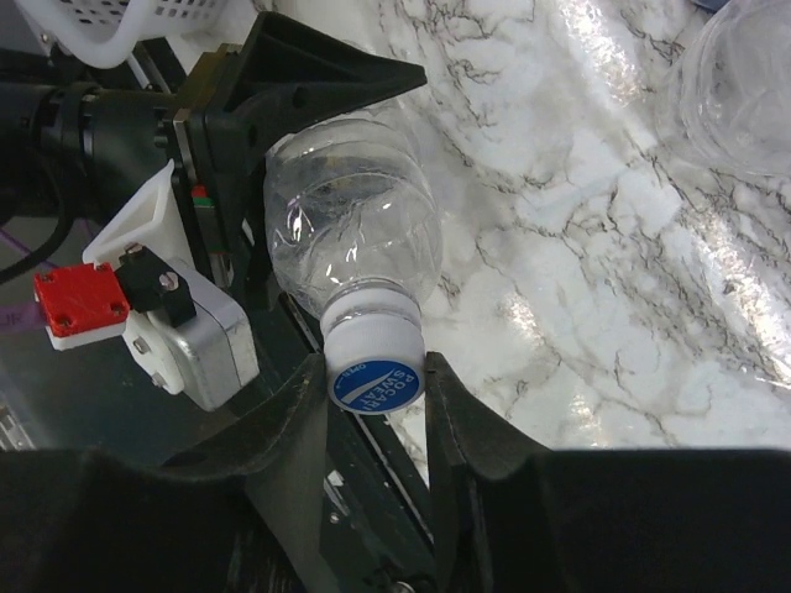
Can you tell how far the cap at x=375, y=349 is from the camera? Tell me briefly.
Answer:
The cap at x=375, y=349 sits about 13.2 cm away.
Tell me if the bottle at x=352, y=221 would slide into a 10 cm opening without touching the sides.
Answer:
Yes
What's the actual width across the cap at x=375, y=349? Tell me briefly.
Answer:
That'd be about 2.8 cm.
